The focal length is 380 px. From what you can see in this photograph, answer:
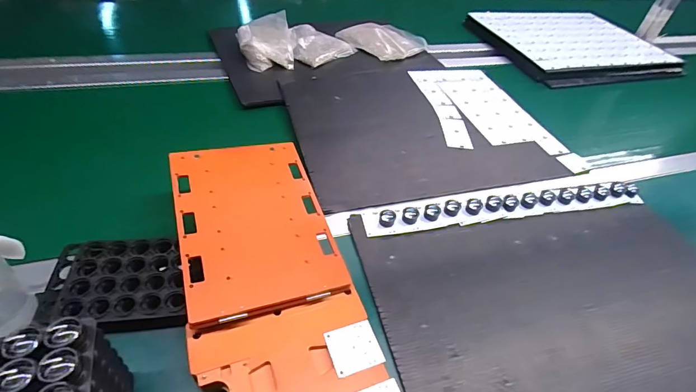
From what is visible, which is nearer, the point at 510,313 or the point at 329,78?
the point at 510,313

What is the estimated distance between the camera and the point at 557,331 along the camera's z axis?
419 millimetres

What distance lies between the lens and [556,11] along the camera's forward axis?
4.004 ft

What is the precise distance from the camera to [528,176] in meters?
0.623

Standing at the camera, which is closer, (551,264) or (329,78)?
(551,264)

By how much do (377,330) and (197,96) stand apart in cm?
56.0

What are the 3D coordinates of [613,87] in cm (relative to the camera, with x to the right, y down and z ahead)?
(93.7, -38.2, 133.5)

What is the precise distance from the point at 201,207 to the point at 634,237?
57.3 centimetres

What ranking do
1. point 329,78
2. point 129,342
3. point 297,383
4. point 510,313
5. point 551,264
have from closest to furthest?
point 297,383, point 129,342, point 510,313, point 551,264, point 329,78

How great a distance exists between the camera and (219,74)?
76.3 centimetres

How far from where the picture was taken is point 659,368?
15.84 inches

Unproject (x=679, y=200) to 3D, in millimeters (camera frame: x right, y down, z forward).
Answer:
(550, 7, 628)

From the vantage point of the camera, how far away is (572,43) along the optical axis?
3.315 ft

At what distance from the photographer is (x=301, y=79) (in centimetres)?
75.5

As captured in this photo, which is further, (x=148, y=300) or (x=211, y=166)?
(x=211, y=166)

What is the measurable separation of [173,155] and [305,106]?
28.2 centimetres

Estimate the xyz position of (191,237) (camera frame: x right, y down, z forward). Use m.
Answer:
(-0.165, 0.044, 0.397)

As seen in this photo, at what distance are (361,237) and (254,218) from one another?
142mm

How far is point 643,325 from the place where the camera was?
1.414 ft

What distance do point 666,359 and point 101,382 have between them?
21.54 inches

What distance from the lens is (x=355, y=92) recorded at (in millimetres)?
750

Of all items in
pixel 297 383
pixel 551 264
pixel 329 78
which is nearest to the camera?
pixel 297 383

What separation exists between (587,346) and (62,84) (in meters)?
0.897
